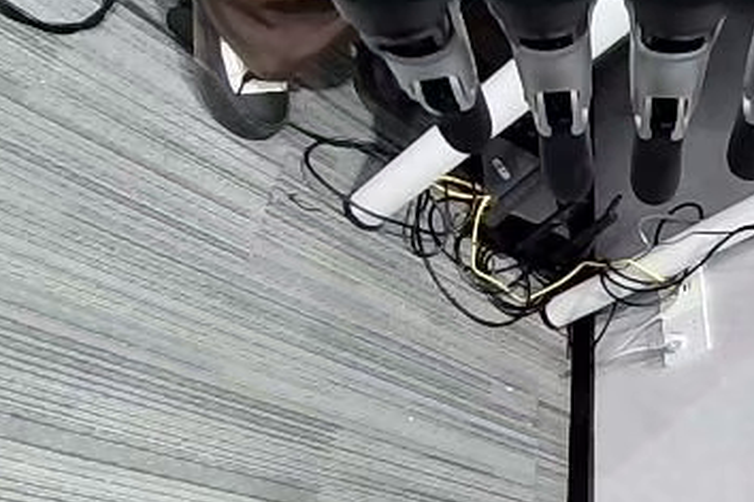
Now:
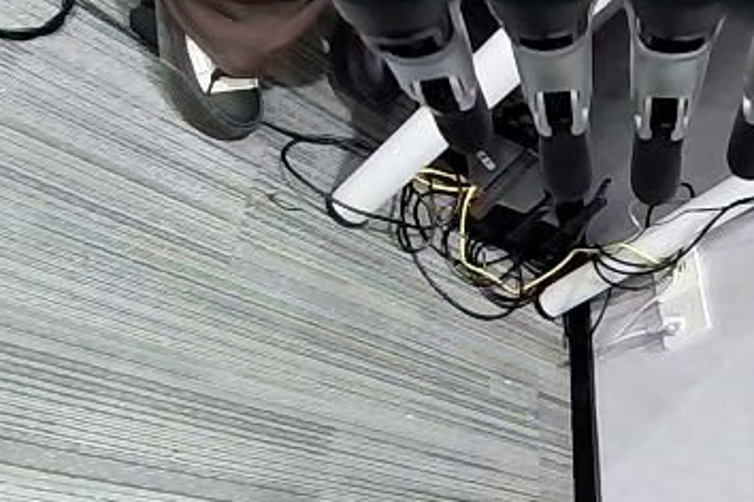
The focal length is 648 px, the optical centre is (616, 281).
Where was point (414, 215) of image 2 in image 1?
[428, 221]
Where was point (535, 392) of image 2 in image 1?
[535, 400]
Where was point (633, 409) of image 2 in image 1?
[630, 423]
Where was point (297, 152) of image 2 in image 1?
[319, 153]
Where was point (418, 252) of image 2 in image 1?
[430, 256]
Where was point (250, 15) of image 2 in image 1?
[283, 22]
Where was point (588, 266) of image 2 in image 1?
[595, 280]
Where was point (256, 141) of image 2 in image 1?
[281, 141]
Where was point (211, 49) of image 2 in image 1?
[244, 53]
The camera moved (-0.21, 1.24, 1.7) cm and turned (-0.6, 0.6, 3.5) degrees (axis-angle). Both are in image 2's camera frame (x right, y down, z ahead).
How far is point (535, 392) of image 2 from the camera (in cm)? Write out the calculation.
In image 1: (535, 400)
Lens distortion: small
Corrected for the turn = (535, 400) rotated by (0.6, -0.6, -3.5) degrees = (535, 398)
Shift in y = 398 - 392 = 6 px, too small to triangulate
Depth ≈ 90.2 cm
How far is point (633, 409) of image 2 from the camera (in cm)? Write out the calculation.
In image 1: (630, 423)
Lens distortion: small
Corrected for the turn = (630, 423) rotated by (0.6, -0.6, -3.5) degrees = (632, 415)
Shift in y = 415 - 409 = 6 px, too small to triangulate
Depth ≈ 87.2 cm
